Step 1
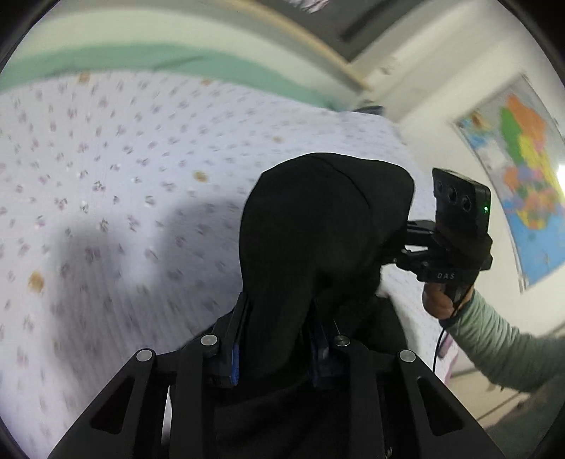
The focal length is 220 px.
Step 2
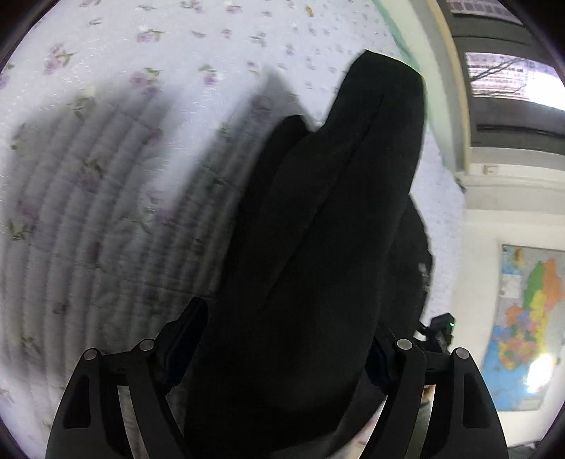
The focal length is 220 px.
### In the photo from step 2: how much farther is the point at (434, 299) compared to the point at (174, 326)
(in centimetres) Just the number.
57.3

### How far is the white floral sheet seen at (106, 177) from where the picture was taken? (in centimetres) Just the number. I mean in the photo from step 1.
18.8

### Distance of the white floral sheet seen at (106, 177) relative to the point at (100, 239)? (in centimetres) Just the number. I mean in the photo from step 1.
7.6

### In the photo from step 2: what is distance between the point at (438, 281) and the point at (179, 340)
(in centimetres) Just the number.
86.2

